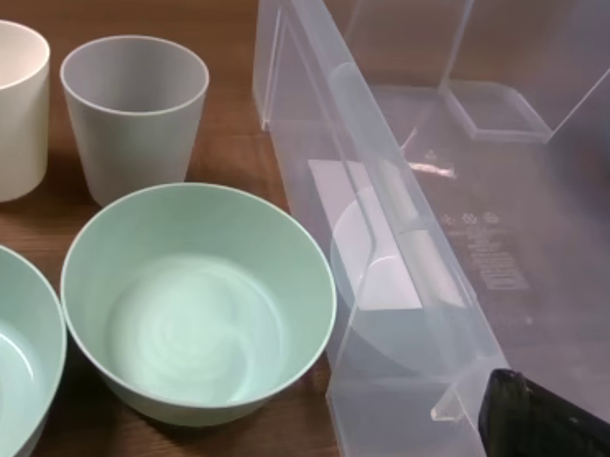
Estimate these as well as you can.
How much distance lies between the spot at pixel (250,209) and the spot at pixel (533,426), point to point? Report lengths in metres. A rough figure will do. 0.20 metres
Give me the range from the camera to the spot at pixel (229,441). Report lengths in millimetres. 231 millimetres
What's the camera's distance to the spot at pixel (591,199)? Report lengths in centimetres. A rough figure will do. 41 centimetres
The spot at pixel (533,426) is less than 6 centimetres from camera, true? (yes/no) No
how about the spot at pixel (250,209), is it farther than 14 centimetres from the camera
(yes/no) Yes
